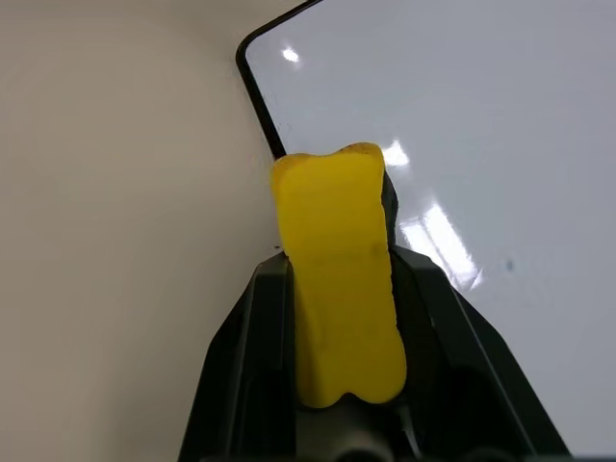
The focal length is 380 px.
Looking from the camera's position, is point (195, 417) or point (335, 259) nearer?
point (195, 417)

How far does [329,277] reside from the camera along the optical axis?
85 mm

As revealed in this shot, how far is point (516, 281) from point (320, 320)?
0.06m

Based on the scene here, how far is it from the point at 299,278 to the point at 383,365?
26 millimetres

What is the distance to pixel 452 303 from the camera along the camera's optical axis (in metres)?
0.07

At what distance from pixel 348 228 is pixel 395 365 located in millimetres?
32

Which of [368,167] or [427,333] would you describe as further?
[368,167]

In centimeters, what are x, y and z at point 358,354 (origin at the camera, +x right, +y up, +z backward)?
(1.2, -2.7, -8.1)

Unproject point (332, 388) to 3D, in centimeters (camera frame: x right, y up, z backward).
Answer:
(0.6, -3.4, -8.1)

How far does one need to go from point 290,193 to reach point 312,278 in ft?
0.07

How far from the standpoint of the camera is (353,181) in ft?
0.31

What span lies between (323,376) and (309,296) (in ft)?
0.06

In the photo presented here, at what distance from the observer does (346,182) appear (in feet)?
0.31

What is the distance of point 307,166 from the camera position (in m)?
0.10

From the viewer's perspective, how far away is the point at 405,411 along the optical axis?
8.4 cm

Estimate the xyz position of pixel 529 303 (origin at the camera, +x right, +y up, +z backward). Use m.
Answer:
(0.062, -0.020, -0.104)

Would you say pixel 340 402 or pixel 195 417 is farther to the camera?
pixel 340 402

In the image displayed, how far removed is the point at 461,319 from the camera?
0.07 metres

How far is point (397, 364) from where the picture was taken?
0.262 feet

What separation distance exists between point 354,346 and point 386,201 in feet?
0.13

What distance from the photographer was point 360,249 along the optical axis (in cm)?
8.7
